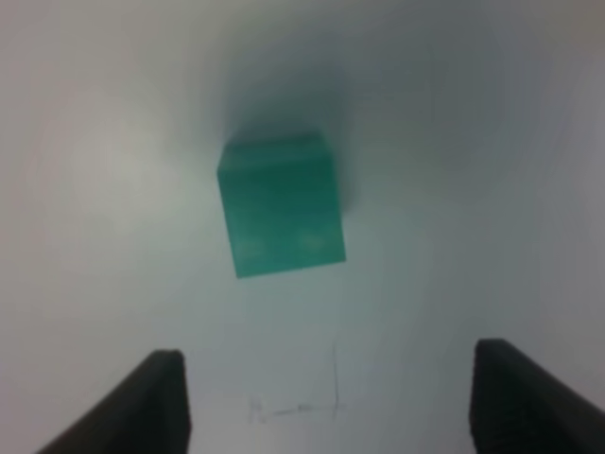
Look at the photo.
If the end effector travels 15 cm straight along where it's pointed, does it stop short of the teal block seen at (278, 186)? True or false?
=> False.
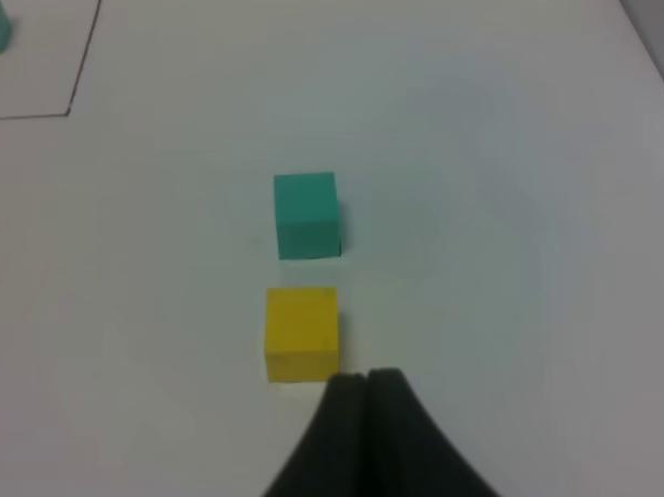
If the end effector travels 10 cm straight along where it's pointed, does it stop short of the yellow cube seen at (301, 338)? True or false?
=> True.
